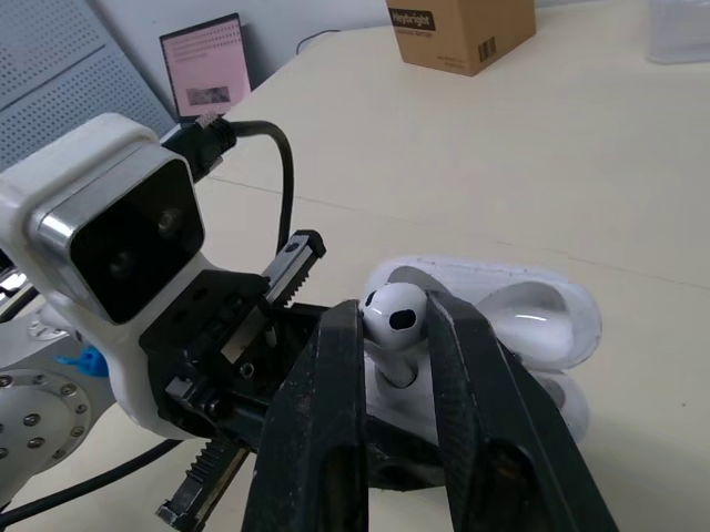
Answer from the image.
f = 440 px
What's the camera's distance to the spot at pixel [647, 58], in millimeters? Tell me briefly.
The depth of the spot at pixel [647, 58] is 393 mm.
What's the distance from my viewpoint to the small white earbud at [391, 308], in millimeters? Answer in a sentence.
The small white earbud at [391, 308] is at a depth of 93 mm.
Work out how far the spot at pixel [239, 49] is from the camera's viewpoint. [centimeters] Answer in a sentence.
The distance from the camera to the spot at pixel [239, 49] is 88.0 cm.
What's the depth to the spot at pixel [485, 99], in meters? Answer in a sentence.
In this image, the depth of the spot at pixel [485, 99] is roughly 0.451 m.
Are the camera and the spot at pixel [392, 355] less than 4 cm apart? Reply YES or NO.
NO
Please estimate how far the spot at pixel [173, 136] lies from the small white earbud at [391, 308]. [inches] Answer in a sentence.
The 3D distance between the spot at pixel [173, 136] and the small white earbud at [391, 308] comes to 3.8 in.
